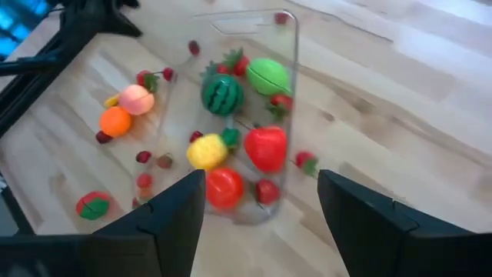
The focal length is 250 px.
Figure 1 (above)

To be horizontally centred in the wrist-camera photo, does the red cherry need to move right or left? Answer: right
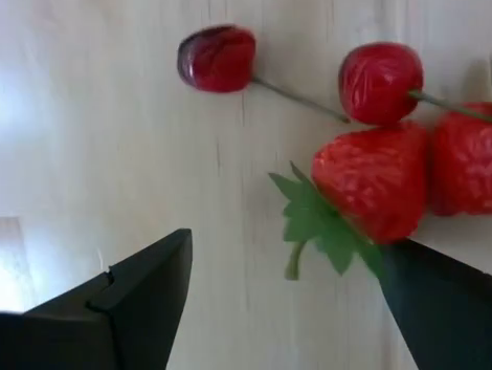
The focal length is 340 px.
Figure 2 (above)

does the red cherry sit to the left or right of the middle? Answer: right
